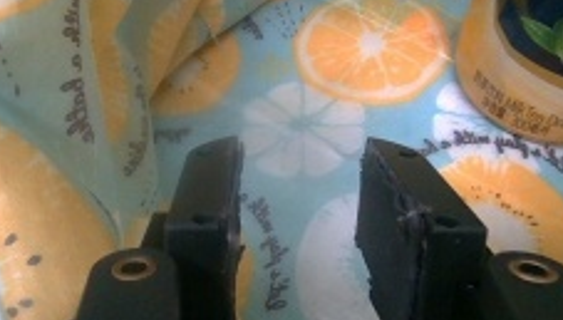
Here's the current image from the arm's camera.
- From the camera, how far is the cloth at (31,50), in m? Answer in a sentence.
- The distance between the lens and the cloth at (31,50) is 0.10m.
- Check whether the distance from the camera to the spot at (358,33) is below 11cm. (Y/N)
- N
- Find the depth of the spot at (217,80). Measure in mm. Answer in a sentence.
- The spot at (217,80) is at a depth of 194mm.
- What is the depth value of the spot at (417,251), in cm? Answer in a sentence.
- The range from the camera to the spot at (417,251) is 8cm.
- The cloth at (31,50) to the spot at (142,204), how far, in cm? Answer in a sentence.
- The straight-line distance between the cloth at (31,50) and the spot at (142,204) is 5cm.
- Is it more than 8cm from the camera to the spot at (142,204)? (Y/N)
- Y
